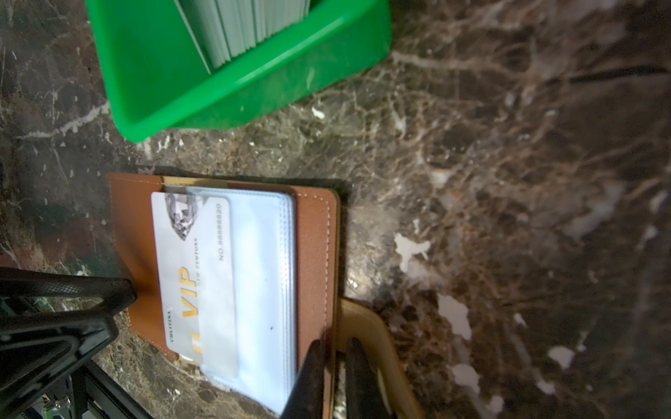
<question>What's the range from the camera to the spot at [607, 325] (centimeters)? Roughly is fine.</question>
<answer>6</answer>
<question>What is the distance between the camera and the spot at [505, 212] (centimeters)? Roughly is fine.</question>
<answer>7</answer>
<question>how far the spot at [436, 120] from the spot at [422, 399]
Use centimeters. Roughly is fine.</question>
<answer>9</answer>
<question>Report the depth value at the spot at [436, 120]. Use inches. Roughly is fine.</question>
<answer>3</answer>
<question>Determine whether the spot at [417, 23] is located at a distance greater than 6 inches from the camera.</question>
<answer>No</answer>
